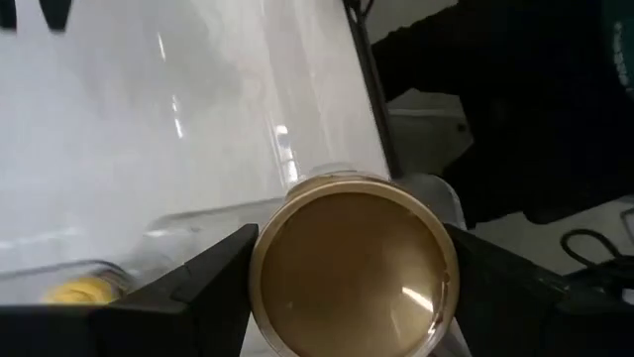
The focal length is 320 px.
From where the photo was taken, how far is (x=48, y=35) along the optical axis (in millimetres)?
329

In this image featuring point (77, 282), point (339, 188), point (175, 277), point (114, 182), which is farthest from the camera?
point (114, 182)

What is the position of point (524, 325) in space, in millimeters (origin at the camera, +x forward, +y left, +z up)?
(64, -42, -29)

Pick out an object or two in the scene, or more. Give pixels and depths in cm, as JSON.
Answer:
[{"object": "tan-lidded spice jar", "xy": [352, 273], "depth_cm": 9.5}, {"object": "lid", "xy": [260, 289], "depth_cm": 9.0}]

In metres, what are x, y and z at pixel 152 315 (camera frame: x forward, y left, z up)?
(0.048, 0.026, -0.020)

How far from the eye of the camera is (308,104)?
1.189ft

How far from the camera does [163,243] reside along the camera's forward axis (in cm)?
33.4

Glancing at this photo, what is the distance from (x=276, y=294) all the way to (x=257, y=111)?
0.950 ft

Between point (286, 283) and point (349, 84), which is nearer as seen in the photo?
point (286, 283)

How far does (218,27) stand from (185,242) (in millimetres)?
237

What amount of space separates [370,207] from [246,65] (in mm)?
311

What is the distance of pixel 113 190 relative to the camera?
0.330 m

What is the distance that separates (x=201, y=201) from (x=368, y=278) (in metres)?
0.284

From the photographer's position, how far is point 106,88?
0.334m

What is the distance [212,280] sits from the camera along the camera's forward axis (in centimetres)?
6.8

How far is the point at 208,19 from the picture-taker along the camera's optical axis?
352mm

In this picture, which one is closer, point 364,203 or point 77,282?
point 364,203

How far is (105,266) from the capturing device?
0.325 meters
